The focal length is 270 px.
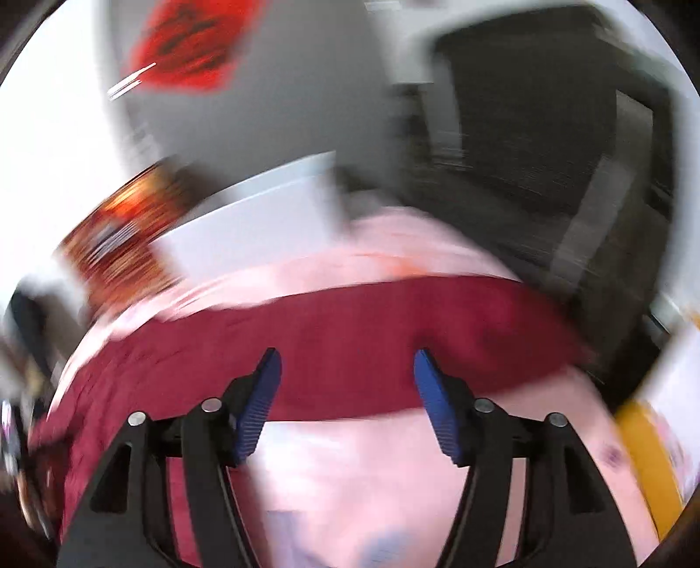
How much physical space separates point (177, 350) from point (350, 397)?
0.26 metres

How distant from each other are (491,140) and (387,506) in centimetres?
53.5

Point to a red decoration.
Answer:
[192,47]

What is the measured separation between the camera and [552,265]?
28.2cm

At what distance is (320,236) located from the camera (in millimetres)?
469

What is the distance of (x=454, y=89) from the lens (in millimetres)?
391

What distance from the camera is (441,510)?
0.492ft

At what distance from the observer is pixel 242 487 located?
0.628 feet

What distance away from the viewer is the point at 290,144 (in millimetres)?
659

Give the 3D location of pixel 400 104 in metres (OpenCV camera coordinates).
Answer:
(0.126, -0.440, 0.529)

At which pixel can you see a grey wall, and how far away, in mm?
[297, 109], 603 mm

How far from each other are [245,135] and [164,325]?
0.54m

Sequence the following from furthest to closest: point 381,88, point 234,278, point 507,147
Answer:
point 381,88
point 234,278
point 507,147

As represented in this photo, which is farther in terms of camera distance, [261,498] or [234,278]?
[234,278]

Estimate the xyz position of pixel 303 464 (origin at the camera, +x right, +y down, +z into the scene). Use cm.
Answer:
(-4.0, 15.9, 20.1)

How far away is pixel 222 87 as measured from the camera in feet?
1.67

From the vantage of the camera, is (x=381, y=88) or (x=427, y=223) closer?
(x=427, y=223)

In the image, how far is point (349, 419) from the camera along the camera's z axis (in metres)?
0.22
